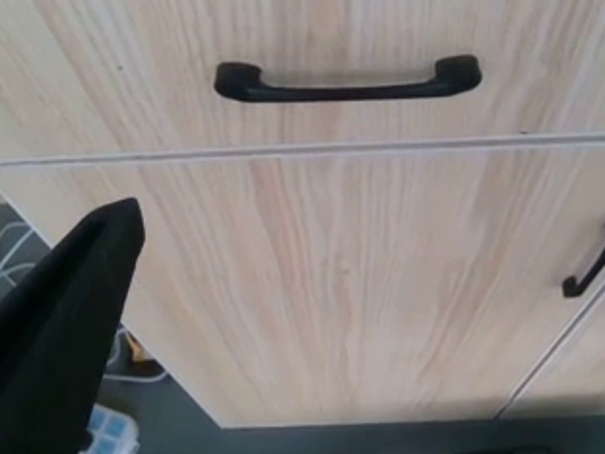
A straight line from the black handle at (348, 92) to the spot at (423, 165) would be 9.7 cm long.
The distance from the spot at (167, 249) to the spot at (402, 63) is 24.5 cm.
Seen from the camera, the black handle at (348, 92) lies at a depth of 31.2 cm.
